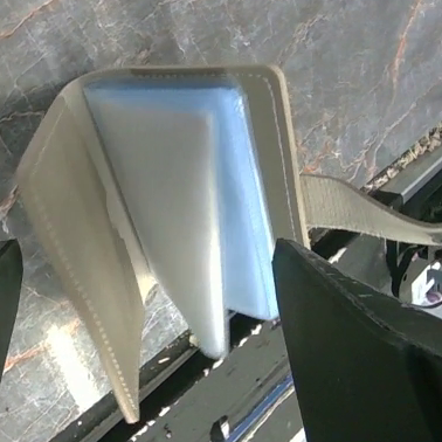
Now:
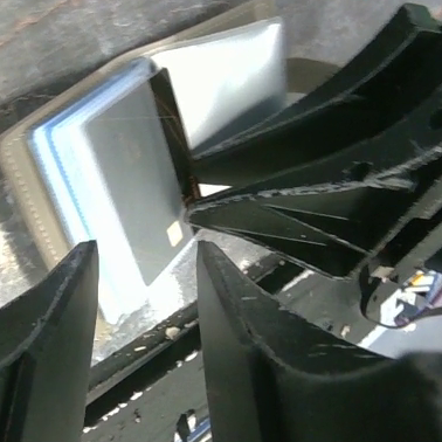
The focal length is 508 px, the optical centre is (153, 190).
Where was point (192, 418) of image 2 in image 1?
[225, 424]
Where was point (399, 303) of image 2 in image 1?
[430, 277]
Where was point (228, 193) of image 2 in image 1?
hidden
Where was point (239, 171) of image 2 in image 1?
hidden
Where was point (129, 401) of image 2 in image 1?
[157, 418]
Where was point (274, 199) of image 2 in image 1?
hidden
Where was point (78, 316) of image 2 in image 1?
on the gripper
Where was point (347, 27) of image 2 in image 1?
out of view
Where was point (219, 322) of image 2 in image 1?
on the gripper
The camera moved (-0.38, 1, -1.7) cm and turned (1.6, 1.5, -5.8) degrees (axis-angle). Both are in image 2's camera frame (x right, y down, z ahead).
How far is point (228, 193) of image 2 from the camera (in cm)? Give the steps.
Match in image 1: hidden, so can't triangulate
Estimated depth ~ 22.0 cm
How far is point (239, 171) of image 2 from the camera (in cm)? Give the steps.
Match in image 1: hidden, so can't triangulate
Estimated depth ~ 24.3 cm
